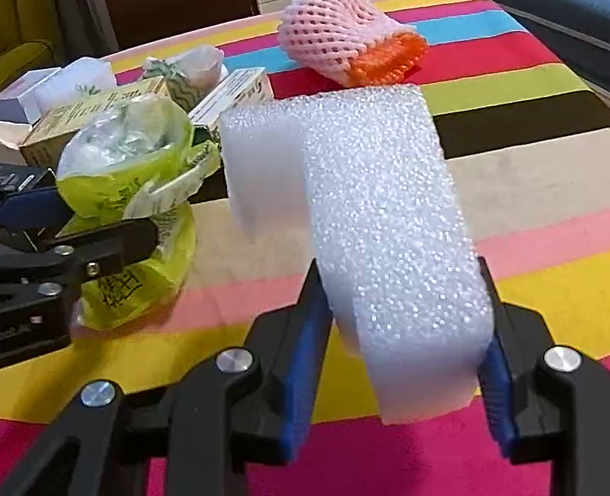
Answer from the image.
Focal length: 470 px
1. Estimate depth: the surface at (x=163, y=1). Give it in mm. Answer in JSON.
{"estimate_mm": 719}
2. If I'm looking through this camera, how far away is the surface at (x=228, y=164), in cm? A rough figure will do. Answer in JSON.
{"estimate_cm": 14}
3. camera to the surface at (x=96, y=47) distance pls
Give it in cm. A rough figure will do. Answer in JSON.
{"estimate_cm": 162}
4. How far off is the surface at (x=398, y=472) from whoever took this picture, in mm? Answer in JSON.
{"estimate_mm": 134}
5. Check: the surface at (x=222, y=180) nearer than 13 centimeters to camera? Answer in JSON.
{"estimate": false}
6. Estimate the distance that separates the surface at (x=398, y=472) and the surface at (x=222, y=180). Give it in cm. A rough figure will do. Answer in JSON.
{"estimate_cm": 19}
